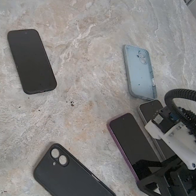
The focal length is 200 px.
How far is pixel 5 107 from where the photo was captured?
1.108ft

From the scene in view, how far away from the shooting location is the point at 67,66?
460 millimetres

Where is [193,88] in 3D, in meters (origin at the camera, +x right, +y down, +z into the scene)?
(0.248, -0.021, 0.656)

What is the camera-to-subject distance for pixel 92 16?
23.17 inches

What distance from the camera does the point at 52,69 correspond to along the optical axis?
1.427 ft

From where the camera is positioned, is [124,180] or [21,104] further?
[124,180]

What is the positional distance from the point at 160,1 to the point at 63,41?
469mm

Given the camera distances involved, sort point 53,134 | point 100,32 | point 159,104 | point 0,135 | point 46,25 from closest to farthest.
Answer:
1. point 0,135
2. point 53,134
3. point 46,25
4. point 159,104
5. point 100,32

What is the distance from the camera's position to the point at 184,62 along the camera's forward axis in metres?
0.700

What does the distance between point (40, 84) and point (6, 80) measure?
0.228 feet

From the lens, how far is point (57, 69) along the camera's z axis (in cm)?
44.1

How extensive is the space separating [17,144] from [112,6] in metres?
0.506

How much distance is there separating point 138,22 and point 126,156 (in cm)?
42.0

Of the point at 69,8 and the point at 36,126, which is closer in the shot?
the point at 36,126

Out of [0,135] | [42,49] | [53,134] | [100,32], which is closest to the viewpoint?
[0,135]

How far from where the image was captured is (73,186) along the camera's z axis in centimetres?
34.2

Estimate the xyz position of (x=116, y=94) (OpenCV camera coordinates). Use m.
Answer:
(0.036, -0.005, 0.496)

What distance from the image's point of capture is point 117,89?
50.6cm

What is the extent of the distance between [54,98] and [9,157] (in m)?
0.148

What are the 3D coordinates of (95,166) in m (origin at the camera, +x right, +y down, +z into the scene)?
(-0.008, 0.122, 0.385)

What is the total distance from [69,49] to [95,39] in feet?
0.317

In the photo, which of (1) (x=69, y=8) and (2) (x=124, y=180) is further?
(1) (x=69, y=8)

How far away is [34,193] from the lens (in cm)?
30.2
